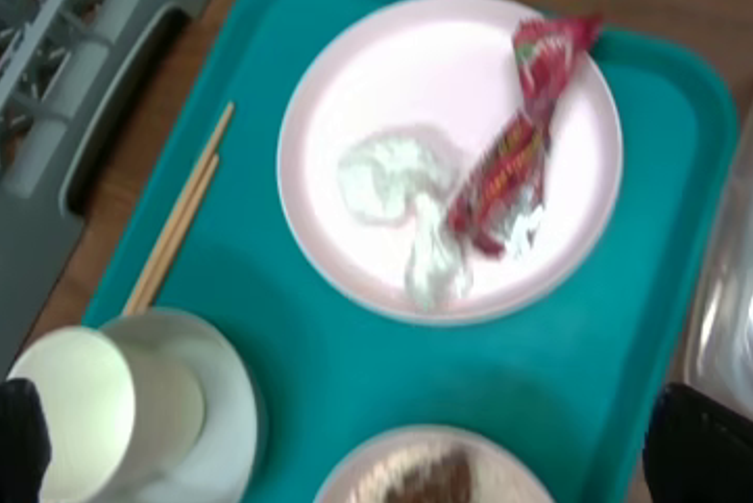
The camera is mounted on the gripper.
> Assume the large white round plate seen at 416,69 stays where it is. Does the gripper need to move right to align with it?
yes
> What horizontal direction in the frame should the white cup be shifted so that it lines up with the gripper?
right
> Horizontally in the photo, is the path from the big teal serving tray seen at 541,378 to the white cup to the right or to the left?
left
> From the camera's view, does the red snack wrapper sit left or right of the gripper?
right
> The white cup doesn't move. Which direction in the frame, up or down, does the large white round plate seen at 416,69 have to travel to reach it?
down
